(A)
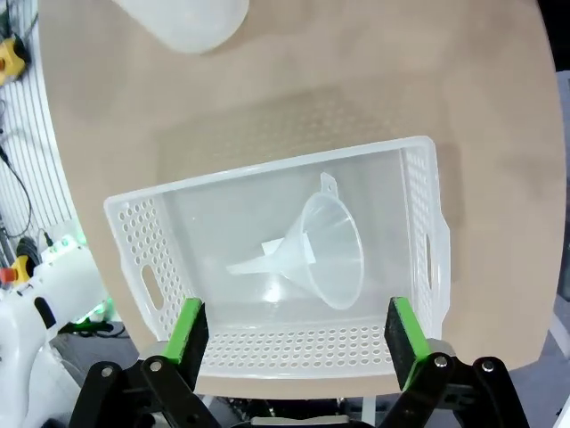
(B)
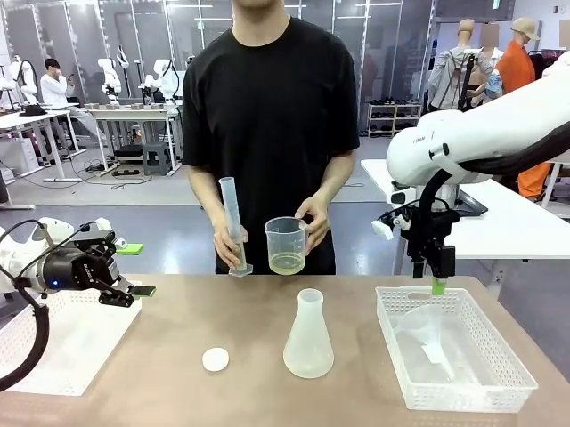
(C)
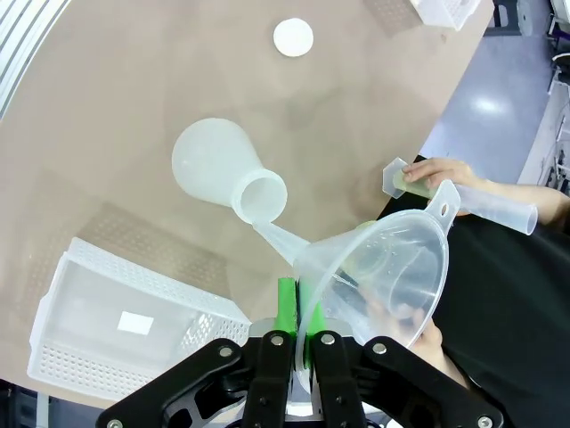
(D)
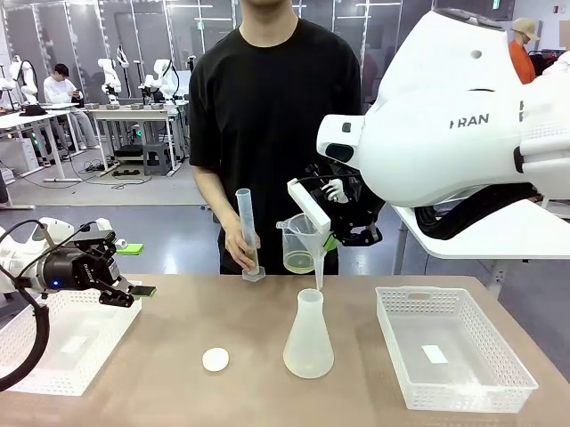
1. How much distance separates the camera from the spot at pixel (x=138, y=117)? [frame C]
33.7 cm
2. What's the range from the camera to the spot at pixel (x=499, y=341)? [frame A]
32.2 cm
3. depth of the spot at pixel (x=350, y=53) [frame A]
25.8 cm
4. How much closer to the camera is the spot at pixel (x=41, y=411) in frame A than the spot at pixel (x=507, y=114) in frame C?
78.3 cm
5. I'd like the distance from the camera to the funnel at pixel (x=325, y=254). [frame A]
32.8 cm
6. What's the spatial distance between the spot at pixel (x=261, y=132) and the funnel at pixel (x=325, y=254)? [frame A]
13.8 cm
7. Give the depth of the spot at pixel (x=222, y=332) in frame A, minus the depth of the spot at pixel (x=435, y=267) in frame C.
22.8 cm
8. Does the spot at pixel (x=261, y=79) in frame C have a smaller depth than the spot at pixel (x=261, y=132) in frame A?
no
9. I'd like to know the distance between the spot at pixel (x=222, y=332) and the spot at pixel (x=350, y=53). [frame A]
34.6 cm
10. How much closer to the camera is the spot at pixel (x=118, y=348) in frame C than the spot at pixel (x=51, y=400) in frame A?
129.3 cm
